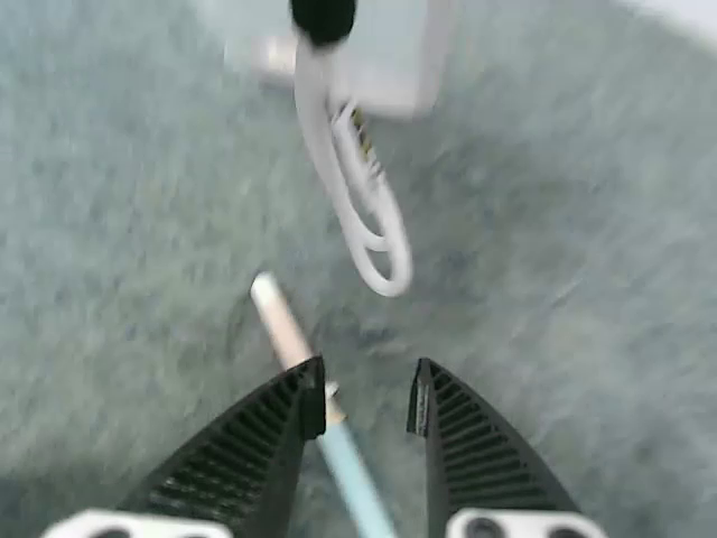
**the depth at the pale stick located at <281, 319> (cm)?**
23.3

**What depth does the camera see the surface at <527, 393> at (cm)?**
22.9

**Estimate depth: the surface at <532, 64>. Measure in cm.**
32.4

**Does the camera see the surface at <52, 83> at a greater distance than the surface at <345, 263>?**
Yes

